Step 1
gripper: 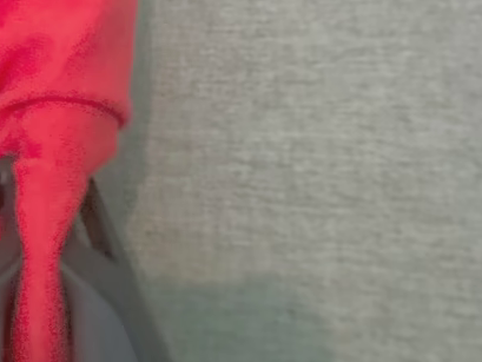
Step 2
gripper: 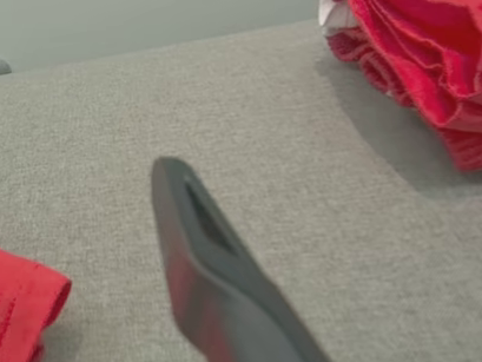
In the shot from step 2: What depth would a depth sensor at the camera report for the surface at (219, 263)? 3 in
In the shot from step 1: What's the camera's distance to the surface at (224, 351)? 5 in
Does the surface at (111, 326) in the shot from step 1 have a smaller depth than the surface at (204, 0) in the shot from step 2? Yes
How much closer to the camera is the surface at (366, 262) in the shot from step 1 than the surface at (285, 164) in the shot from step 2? 6 in
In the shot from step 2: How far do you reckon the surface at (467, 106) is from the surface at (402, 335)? 3 in
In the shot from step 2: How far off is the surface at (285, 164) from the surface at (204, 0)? 18 in
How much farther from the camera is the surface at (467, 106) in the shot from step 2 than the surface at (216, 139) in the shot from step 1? 4 in
